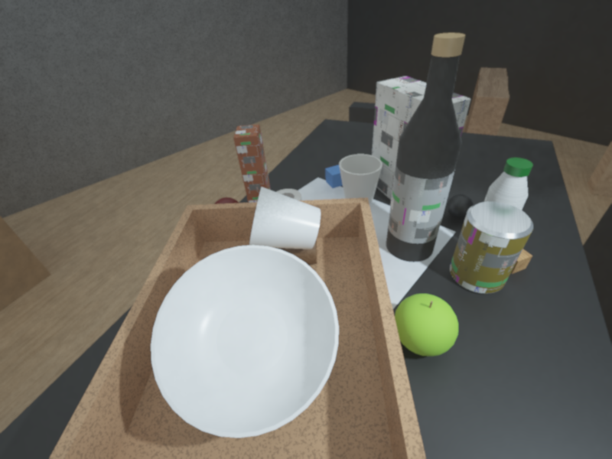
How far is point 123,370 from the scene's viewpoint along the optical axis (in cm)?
32.8

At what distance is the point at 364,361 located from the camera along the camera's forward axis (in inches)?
14.61

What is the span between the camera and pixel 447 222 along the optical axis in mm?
559

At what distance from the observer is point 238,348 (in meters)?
0.339

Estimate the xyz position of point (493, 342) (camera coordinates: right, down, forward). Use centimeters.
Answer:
(22.9, 13.8, 38.2)

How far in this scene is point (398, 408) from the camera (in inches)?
10.40

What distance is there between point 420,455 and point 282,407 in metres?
0.120

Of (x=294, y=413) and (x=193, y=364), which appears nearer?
(x=294, y=413)

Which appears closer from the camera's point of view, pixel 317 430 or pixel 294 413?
pixel 294 413

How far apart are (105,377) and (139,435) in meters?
0.079

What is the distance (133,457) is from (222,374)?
0.116 m

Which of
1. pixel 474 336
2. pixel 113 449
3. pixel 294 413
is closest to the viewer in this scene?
pixel 294 413

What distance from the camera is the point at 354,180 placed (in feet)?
1.874

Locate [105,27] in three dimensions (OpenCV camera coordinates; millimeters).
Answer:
(-1347, -1362, 2104)

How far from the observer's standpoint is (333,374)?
362 millimetres

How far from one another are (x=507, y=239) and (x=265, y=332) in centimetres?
30.2

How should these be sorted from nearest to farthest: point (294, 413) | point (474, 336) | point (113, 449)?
point (294, 413)
point (113, 449)
point (474, 336)

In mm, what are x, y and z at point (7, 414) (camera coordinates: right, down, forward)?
(-1100, 680, 1151)

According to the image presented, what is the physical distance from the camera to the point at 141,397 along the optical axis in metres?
0.357

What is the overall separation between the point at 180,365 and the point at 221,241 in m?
0.275

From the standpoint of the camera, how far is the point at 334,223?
1.722 ft

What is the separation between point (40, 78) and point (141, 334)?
2.476m
